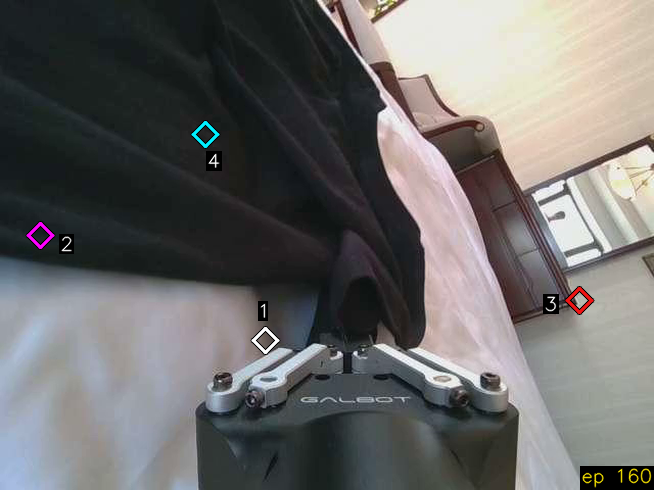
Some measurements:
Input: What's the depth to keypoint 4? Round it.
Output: 0.2 metres
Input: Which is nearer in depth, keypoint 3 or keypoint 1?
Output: keypoint 1
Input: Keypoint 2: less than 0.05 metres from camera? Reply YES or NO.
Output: NO
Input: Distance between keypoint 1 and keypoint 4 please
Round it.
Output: 0.1 metres
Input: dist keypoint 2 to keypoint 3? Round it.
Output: 3.3 metres
